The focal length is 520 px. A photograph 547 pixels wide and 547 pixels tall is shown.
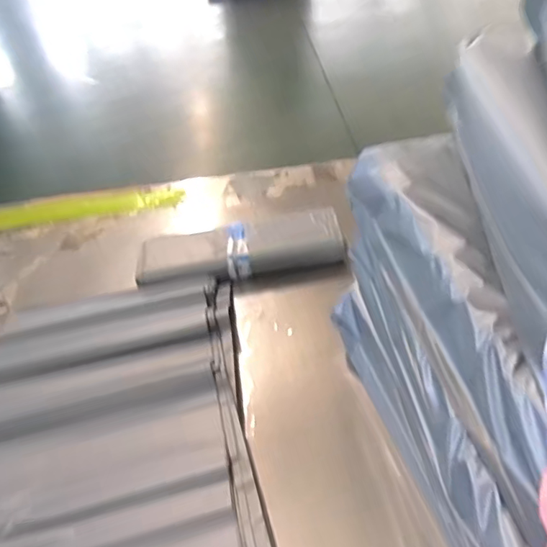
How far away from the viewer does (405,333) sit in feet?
1.808

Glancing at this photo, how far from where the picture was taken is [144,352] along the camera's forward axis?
2.521 ft

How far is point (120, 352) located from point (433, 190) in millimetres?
482

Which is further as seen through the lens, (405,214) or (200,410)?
(200,410)

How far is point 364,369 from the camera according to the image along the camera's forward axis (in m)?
0.727

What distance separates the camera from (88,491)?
0.627 metres

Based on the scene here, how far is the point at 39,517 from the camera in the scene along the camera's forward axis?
0.594 m

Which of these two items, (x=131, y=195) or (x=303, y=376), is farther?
(x=131, y=195)

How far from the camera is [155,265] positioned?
0.924m

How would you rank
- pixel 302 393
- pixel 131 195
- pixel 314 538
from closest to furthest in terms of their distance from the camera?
pixel 314 538 → pixel 302 393 → pixel 131 195

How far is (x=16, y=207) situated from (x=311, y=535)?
0.944 meters

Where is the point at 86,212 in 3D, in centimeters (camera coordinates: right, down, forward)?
(-40.8, -13.3, 113.0)

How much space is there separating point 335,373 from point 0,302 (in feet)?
2.048

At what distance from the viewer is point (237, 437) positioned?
0.675 m

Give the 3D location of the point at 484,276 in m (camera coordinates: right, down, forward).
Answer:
(0.173, 0.003, 0.423)

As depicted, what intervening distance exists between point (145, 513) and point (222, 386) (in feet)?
0.610

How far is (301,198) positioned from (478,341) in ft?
2.581

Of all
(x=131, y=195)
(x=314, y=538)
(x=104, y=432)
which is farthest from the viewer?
(x=131, y=195)

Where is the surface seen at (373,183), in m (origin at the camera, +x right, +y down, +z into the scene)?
(0.110, -0.099, 0.569)

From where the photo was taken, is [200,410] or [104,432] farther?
[200,410]

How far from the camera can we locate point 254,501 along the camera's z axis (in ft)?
1.980

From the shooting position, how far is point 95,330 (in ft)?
2.384

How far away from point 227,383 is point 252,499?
0.169 meters
